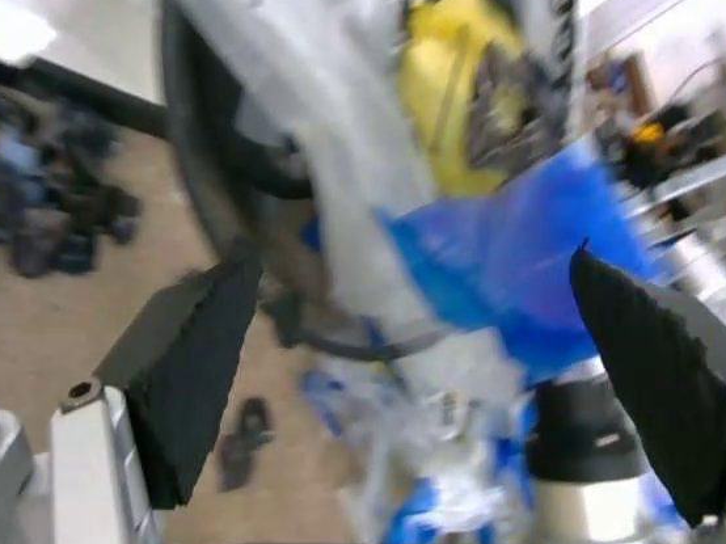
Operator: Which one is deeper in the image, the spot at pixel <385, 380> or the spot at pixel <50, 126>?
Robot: the spot at pixel <385, 380>
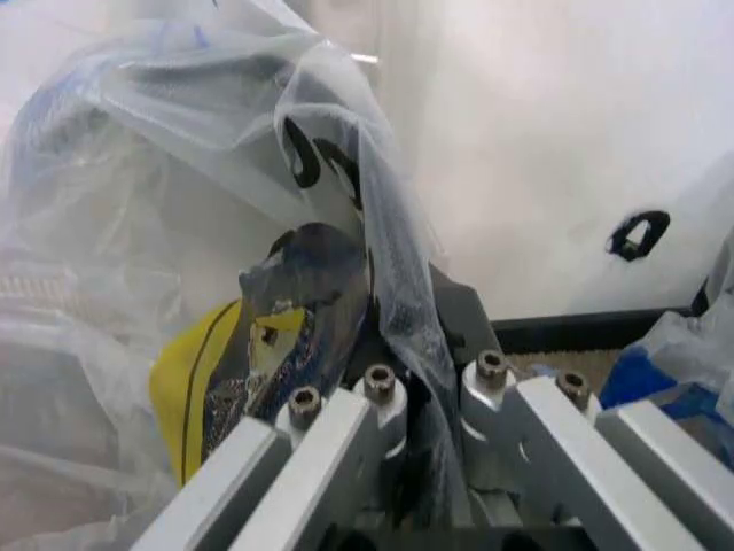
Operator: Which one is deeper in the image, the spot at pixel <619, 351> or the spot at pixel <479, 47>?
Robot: the spot at pixel <619, 351>
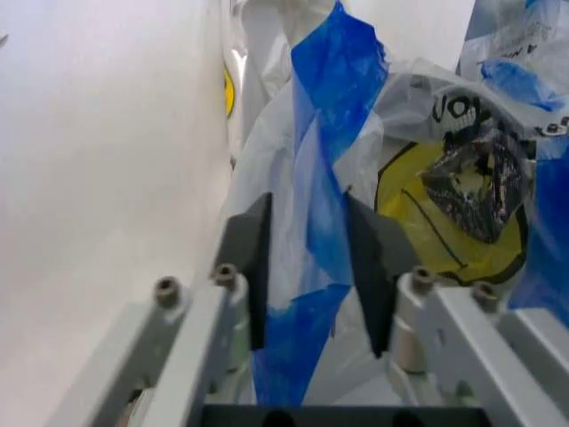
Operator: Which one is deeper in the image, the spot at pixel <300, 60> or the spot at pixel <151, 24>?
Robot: the spot at pixel <151, 24>
